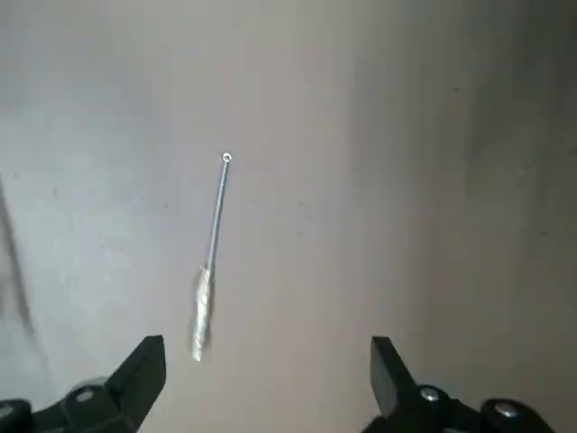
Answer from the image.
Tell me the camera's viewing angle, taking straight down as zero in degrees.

Approximately 15 degrees.

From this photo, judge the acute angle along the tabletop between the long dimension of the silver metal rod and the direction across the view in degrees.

Approximately 78 degrees.

